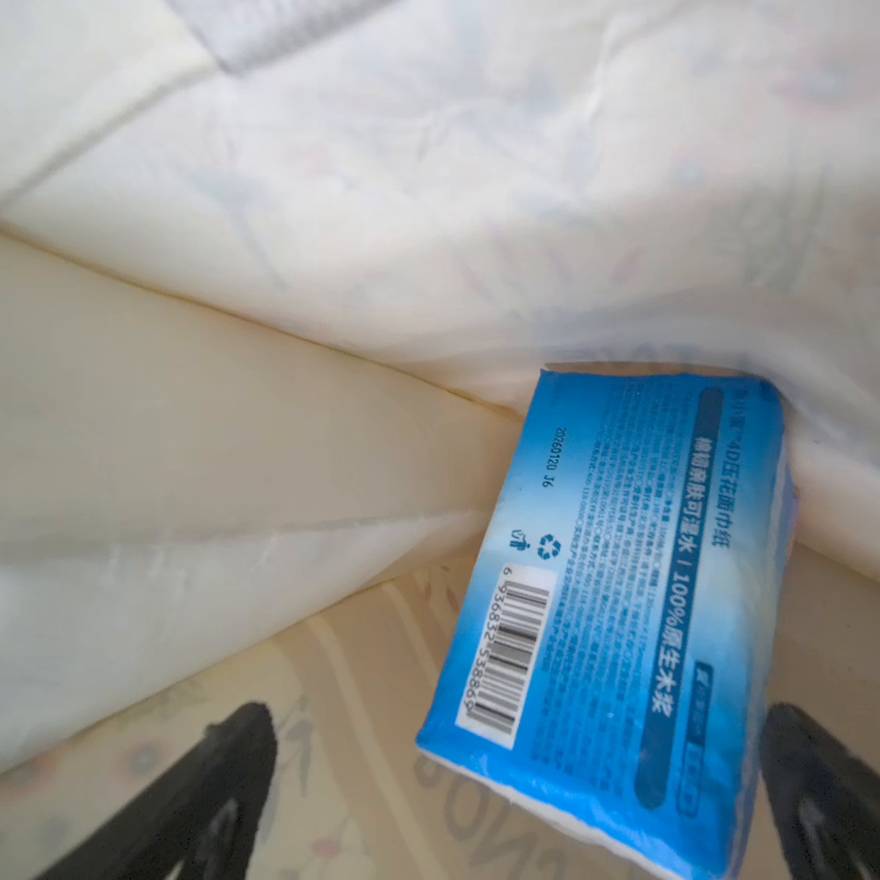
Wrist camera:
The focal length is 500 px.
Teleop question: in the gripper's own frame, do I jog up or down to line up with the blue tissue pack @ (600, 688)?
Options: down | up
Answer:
down
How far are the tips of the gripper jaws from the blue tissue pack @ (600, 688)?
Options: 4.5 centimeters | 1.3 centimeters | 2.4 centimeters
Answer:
4.5 centimeters
